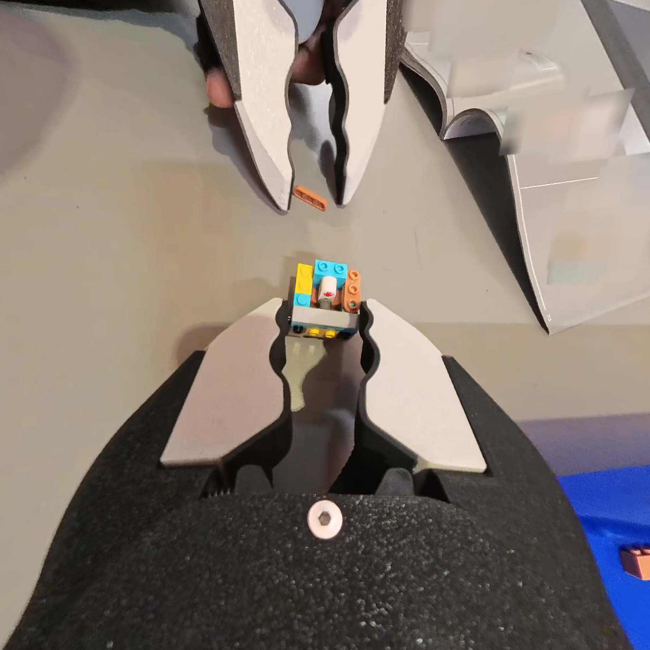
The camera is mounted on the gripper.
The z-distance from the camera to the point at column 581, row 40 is 0.316 m.
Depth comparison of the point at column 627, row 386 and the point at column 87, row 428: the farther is the point at column 627, row 386.
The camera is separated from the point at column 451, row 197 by 0.210 m.
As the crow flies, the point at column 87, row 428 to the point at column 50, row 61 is 0.229 m.
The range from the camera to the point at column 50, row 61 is 0.177 m.
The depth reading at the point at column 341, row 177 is 0.169 m.
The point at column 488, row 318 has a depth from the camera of 0.185 m.
